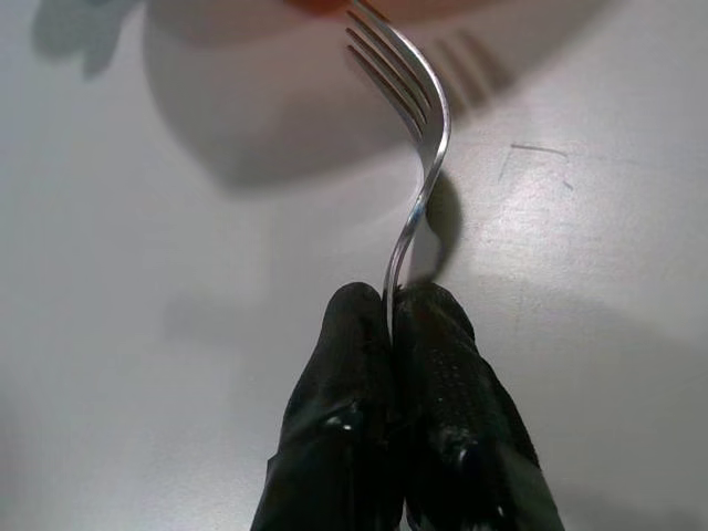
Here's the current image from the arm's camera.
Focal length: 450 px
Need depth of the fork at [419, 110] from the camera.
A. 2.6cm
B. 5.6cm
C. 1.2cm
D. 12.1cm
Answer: D
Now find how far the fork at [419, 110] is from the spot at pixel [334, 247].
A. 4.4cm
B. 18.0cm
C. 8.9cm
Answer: A
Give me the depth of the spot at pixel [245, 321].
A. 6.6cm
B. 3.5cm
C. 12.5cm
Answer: C
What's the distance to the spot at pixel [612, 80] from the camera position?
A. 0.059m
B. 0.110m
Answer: B
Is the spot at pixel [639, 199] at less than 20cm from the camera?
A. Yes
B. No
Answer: A
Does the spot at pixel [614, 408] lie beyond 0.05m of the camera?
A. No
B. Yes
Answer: B
